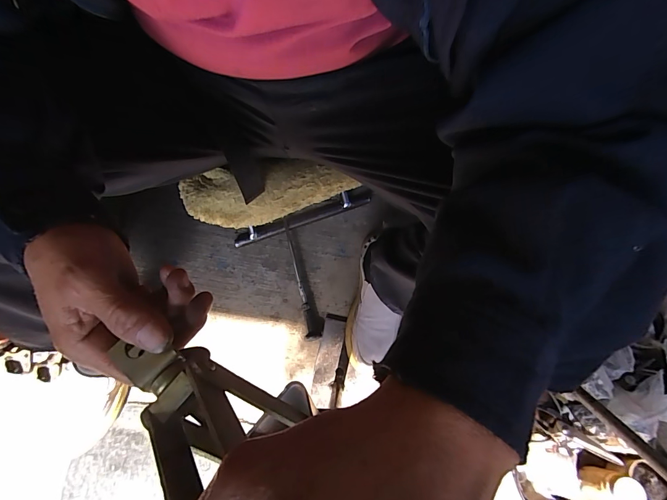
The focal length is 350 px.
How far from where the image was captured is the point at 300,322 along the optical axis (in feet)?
2.178

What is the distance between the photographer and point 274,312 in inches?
26.34

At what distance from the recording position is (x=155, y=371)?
0.692 feet

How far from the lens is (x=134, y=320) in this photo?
204 millimetres

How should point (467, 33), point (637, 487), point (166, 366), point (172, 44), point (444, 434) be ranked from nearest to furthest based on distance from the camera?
1. point (444, 434)
2. point (467, 33)
3. point (166, 366)
4. point (172, 44)
5. point (637, 487)

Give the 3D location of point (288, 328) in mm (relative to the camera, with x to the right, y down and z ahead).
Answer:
(-86, 150, 662)

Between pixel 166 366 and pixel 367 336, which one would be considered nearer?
pixel 166 366

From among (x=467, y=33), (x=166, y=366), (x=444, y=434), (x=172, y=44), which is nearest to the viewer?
(x=444, y=434)

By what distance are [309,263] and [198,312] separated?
17.55 inches

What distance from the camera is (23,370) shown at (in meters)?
0.609

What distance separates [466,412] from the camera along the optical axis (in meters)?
0.126

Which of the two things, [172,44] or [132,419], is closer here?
[172,44]

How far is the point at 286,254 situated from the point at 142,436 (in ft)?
1.323

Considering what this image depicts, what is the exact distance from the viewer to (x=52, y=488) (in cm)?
56.4

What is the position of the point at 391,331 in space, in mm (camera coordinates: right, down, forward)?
(103, 145, 624)

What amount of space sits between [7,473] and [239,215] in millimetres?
579

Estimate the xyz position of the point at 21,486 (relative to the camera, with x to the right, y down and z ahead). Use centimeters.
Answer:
(-50.4, 38.2, 56.3)

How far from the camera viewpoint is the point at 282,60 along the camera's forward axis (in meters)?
0.306

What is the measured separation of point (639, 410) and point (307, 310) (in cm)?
53.3

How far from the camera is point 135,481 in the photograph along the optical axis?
1.900ft

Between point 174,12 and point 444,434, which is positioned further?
point 174,12

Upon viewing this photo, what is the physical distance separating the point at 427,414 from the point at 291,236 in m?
0.588

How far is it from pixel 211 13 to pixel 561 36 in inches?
8.79
